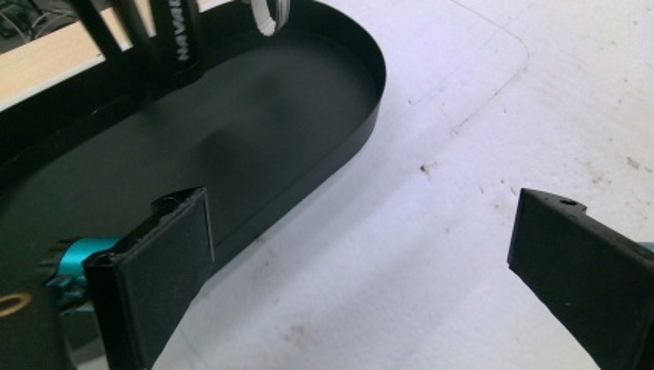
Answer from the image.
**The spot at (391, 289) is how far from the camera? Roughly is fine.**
0.19 metres

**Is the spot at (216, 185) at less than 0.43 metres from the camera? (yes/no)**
Yes

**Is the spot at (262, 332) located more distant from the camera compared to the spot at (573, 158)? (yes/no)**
No

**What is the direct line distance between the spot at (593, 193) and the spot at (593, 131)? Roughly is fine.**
0.05 metres

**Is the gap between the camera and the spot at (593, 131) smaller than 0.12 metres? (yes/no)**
No

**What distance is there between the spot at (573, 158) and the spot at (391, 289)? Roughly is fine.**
0.16 metres

